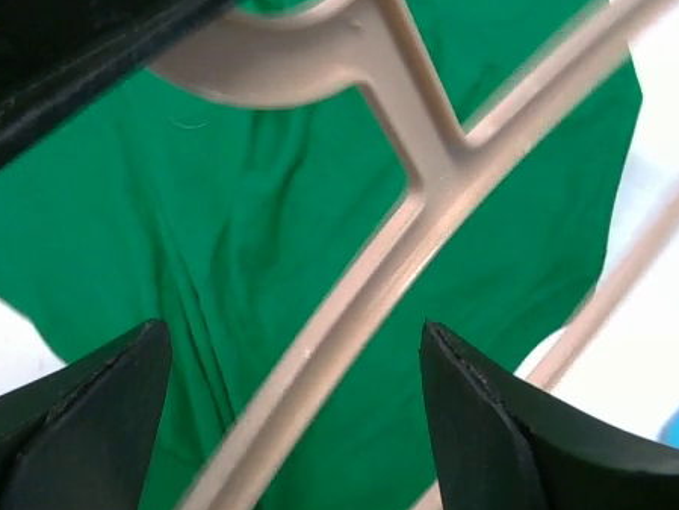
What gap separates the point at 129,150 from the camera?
16.42 inches

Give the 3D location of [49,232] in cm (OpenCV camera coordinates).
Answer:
(-20.3, -1.6, 40.6)

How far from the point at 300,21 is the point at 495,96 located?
1.042ft

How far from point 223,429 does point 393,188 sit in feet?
0.599

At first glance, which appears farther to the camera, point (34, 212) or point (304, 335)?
point (34, 212)

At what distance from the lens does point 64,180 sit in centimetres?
42.0

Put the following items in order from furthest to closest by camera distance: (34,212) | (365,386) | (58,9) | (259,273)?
(34,212) → (259,273) → (365,386) → (58,9)

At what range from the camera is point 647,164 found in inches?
15.08

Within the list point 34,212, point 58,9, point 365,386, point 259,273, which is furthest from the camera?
point 34,212

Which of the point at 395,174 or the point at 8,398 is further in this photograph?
the point at 395,174

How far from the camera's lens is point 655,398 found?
34.0 cm

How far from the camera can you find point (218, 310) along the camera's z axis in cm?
37.1

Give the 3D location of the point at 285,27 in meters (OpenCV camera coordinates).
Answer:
(-0.010, -0.042, 0.109)

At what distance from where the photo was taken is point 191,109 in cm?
42.0

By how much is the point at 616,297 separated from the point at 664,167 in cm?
9.3

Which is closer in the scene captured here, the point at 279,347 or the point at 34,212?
the point at 279,347

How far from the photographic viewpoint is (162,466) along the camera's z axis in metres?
0.350

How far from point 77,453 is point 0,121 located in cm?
5.2

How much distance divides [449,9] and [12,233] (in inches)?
13.73

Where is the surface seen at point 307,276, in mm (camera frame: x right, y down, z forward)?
(-20, 14, 375)

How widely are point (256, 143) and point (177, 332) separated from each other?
0.135m

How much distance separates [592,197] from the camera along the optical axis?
1.219 feet

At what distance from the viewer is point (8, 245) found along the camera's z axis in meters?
0.406
